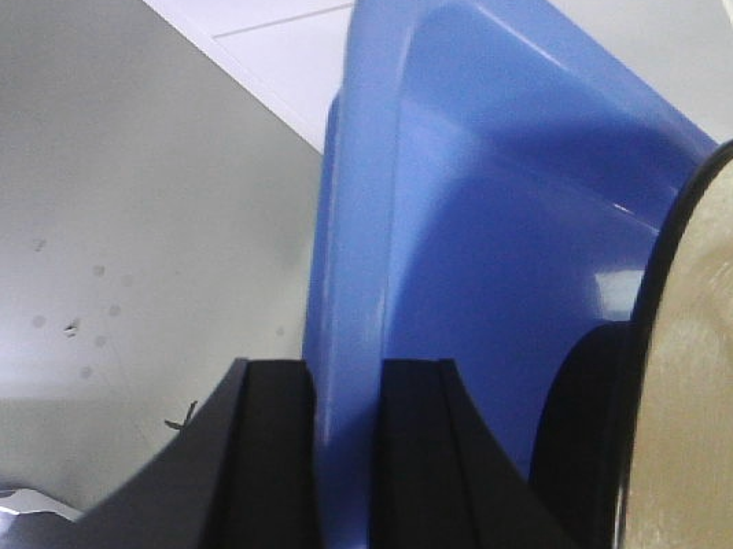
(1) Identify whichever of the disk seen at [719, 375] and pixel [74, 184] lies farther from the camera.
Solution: Pixel [74, 184]
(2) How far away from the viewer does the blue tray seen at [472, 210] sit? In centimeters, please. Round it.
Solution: Around 20 cm
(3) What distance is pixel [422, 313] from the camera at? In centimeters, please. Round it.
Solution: Around 18 cm
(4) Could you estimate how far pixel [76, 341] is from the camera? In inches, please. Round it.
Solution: Around 43 in
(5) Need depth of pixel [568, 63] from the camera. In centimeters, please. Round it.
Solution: Around 17 cm
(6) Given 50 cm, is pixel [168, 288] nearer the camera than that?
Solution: No
